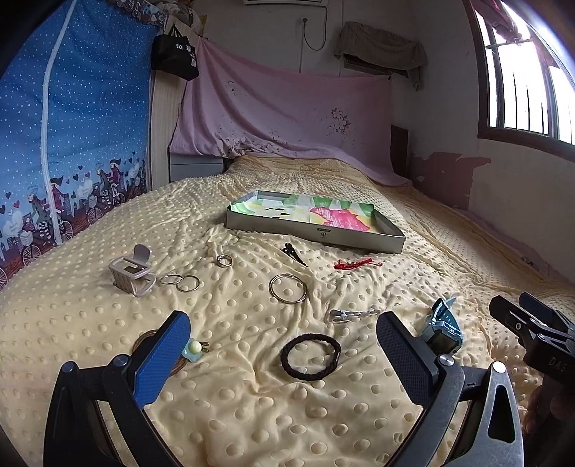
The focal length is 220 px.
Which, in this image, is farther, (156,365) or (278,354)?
(278,354)

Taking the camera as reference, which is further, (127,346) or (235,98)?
(235,98)

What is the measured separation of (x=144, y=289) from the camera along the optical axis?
0.705ft

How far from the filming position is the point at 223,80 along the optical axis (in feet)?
4.781

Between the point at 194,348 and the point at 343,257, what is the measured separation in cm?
29.3

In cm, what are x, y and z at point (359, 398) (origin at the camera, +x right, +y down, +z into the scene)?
(5.5, 12.1, 12.5)

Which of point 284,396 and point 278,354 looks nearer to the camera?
point 284,396

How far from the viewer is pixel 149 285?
22.1 centimetres

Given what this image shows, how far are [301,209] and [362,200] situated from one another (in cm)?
30.7

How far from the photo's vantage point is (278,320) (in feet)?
0.724

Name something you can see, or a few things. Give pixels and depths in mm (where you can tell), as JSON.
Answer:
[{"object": "black clip", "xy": [291, 250], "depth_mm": 339}, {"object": "green charm", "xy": [194, 348], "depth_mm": 162}, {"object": "silver clip", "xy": [352, 315], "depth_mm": 218}, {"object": "black hair tie", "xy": [311, 356]}, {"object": "yellow dotted bedspread", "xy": [251, 413], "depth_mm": 118}, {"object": "red cord", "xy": [356, 265]}]

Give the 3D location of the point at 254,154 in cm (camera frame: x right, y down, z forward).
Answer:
(-21.8, -53.4, 142.7)

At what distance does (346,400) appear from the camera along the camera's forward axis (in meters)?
0.125

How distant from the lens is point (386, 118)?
1625mm

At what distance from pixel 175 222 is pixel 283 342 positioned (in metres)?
0.334

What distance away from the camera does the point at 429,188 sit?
1.444 metres

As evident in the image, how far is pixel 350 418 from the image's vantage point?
0.113m

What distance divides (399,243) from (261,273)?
0.884 feet
